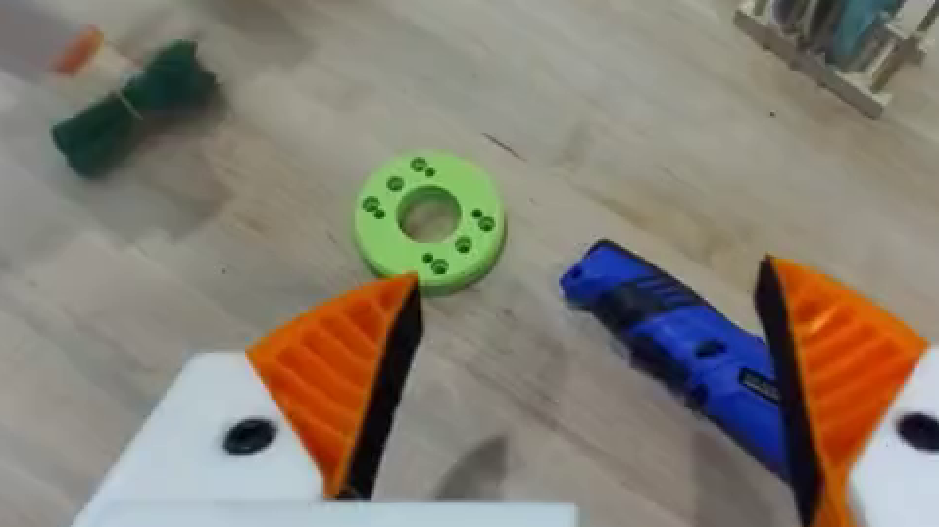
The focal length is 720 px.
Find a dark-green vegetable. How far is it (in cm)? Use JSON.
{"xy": [134, 104], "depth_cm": 43.4}
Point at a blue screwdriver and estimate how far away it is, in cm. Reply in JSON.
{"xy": [667, 330], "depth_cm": 36.7}
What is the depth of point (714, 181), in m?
0.482
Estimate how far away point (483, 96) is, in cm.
49.0
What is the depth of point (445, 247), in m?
0.419
